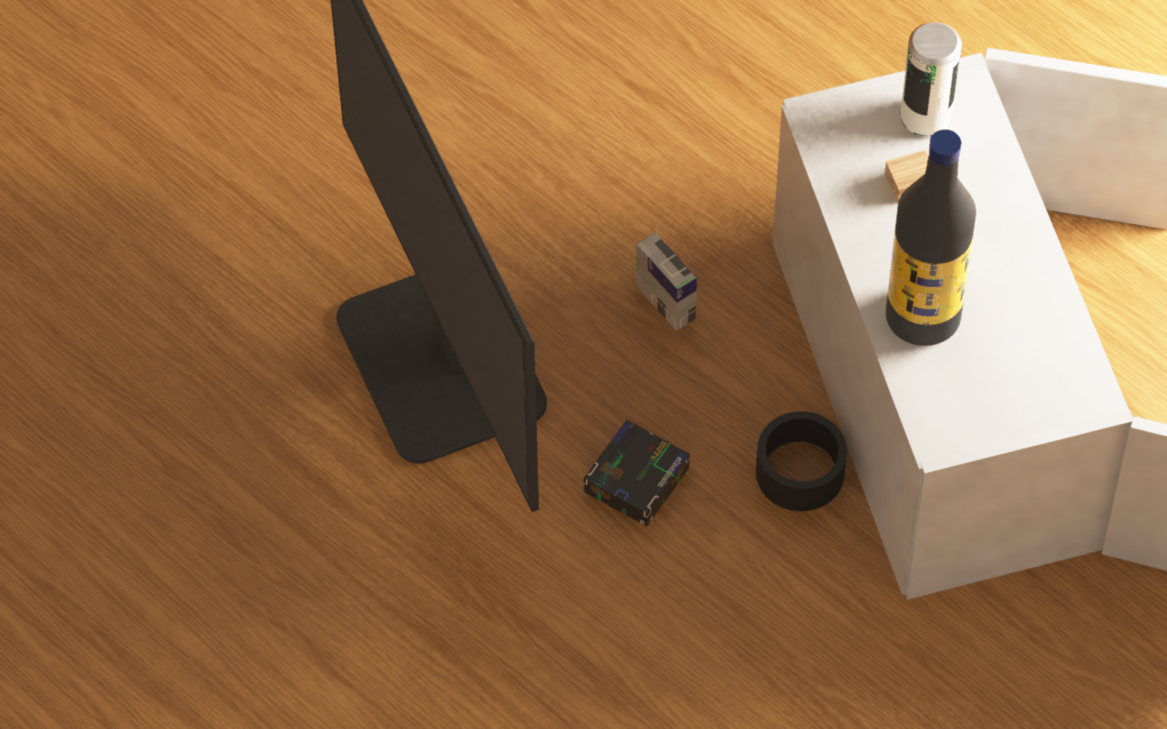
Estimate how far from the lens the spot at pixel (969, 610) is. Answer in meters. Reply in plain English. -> In this image, the depth of the spot at pixel (969, 610) is roughly 4.08m.
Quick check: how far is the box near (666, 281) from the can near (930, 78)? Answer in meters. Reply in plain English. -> The actual distance between the box near (666, 281) and the can near (930, 78) is close to 0.40m.
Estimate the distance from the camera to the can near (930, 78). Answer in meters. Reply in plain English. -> The picture puts the can near (930, 78) at a depth of 3.98m.
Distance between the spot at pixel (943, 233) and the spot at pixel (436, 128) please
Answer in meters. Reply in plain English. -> Taking depth into account, the spot at pixel (943, 233) and the spot at pixel (436, 128) are 0.81m apart.
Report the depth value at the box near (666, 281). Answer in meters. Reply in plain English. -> The box near (666, 281) sits 4.20m from the camera.
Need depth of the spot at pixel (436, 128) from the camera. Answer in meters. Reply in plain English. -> In camera coordinates, the spot at pixel (436, 128) has a depth of 4.40m.
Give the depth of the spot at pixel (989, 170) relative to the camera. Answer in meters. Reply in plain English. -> Seen from the camera, the spot at pixel (989, 170) lies at a depth of 4.05m.
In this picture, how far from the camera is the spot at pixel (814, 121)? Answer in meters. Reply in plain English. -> The distance from the camera to the spot at pixel (814, 121) is 4.08m.
